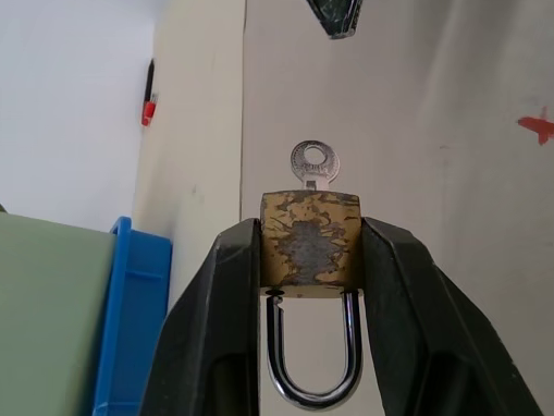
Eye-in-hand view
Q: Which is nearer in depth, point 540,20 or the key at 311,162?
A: The key at 311,162.
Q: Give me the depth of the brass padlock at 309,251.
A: 3.6 in.
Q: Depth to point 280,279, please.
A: 3.5 in.
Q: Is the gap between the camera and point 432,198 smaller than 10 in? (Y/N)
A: Y.
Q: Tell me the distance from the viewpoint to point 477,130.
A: 6.3 in.
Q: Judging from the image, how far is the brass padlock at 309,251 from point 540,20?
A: 4.8 in.
